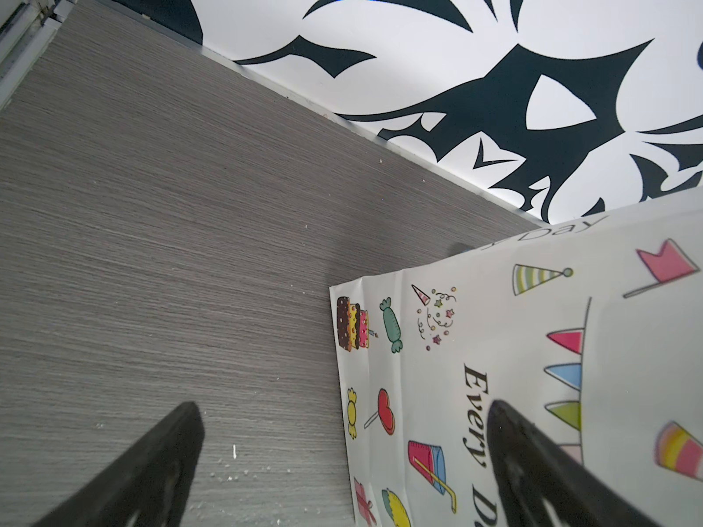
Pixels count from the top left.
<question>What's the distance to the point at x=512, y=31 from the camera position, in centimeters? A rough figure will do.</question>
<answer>34 centimeters.</answer>
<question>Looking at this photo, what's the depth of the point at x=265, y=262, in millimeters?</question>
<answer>312 millimeters.</answer>
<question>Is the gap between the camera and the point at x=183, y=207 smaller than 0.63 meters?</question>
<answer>Yes.</answer>
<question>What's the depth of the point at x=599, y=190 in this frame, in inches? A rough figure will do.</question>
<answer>22 inches.</answer>
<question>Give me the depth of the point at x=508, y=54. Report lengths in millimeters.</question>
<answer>357 millimeters.</answer>
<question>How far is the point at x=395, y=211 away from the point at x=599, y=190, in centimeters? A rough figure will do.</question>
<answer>42 centimeters.</answer>
